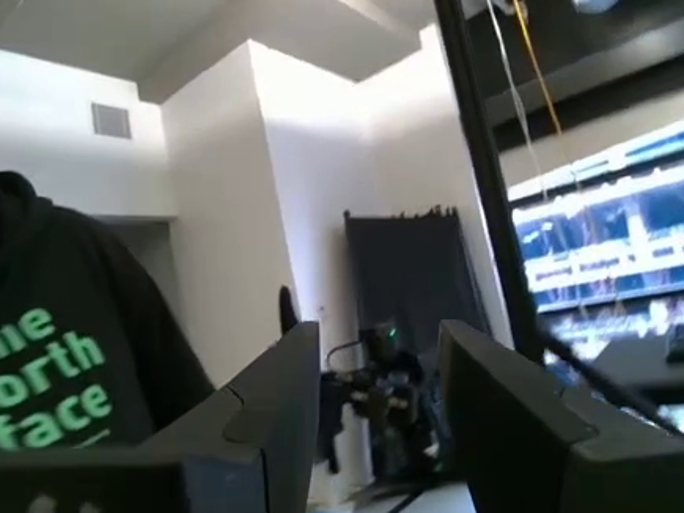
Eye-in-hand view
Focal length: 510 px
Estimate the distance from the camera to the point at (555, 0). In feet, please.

Maybe 11.1 feet.

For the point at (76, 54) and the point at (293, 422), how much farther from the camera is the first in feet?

Estimated 10.2 feet.

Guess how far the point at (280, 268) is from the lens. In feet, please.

10.1 feet, roughly.

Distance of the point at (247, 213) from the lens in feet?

I'd say 10.6 feet.

